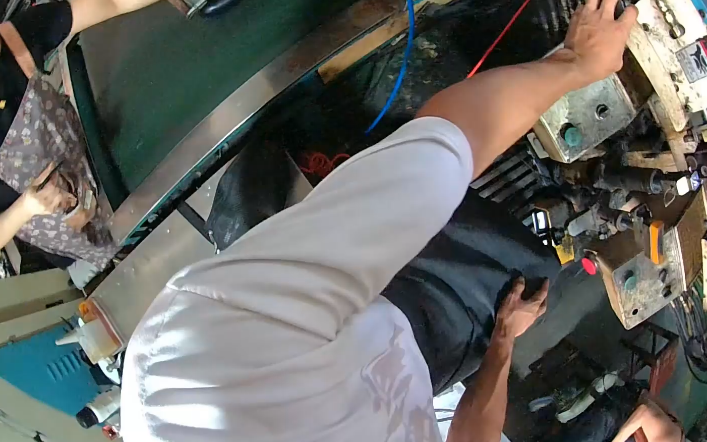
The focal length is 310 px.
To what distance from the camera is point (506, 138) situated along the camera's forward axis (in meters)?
0.268

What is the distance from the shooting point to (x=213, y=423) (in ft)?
0.397

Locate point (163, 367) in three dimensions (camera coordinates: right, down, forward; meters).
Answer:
(-0.093, 0.077, 0.123)

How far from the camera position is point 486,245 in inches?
24.11

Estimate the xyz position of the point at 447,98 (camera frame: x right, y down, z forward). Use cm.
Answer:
(8.3, -10.4, 24.6)

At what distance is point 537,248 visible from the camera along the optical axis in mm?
1067

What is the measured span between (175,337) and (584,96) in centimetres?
77.7

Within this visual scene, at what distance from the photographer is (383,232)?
0.193 metres

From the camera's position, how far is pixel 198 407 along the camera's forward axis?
121 mm

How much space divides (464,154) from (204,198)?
2.080ft

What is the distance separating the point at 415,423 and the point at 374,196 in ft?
1.056

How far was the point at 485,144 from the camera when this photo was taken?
0.837 ft

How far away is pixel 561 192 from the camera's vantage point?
993 mm

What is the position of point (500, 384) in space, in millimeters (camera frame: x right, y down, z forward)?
(252, 290, 440)

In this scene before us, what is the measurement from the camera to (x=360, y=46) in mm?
666
